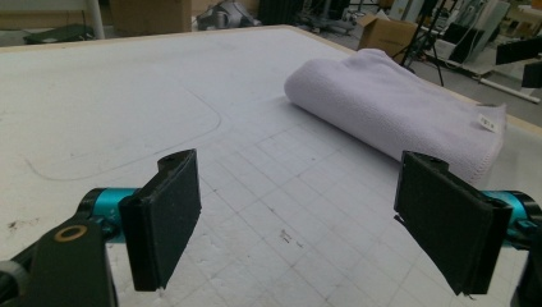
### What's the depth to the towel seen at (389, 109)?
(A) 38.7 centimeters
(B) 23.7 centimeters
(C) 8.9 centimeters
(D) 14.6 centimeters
(B) 23.7 centimeters

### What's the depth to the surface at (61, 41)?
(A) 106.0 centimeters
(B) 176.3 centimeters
(B) 176.3 centimeters

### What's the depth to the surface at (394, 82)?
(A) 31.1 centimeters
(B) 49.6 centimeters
(A) 31.1 centimeters

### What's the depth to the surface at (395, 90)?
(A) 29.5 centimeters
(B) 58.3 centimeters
(A) 29.5 centimeters

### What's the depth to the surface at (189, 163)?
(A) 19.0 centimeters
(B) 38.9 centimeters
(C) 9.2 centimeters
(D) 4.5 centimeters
(C) 9.2 centimeters

